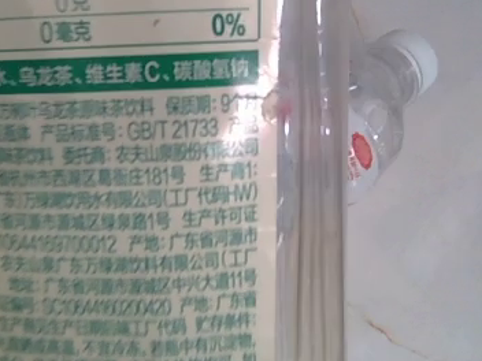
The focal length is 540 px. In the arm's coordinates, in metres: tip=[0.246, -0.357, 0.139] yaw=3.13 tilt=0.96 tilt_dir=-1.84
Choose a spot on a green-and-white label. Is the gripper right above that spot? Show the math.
Green-and-white label: pixel (88, 104)
Spot straight below the gripper: (112, 339)
Offset right in the image ≈ -0.029 m
Offset up in the image ≈ 0.016 m
Image right, in the arm's axes = (cos(yaw), sin(yaw)) = (cos(3.13), sin(3.13)) = (-1.000, 0.012)
Image up, in the arm's axes = (-sin(yaw), cos(yaw)) = (-0.012, -1.000)
Move = offset right · image right + offset up · image up = -0.029 · (-1.000, 0.012) + 0.016 · (-0.012, -1.000) = (0.029, -0.016) m
Goal = tip + move = (0.246, -0.357) + (0.029, -0.016) = (0.275, -0.373) m
Distance to move = √(0.029² + (-0.016)²) = 0.033 m
Lined up (within 0.02 m)? 0.033 ≥ 0.02, so no
